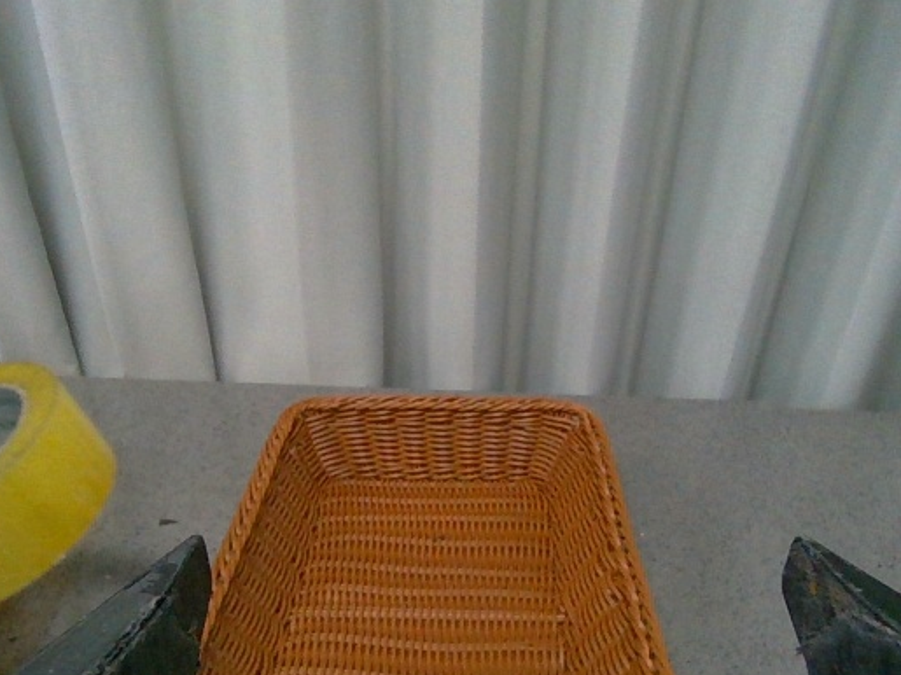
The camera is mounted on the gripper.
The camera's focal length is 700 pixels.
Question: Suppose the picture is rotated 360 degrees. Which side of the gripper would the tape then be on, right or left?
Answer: Left.

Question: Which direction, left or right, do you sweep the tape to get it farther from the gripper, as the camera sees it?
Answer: Left.

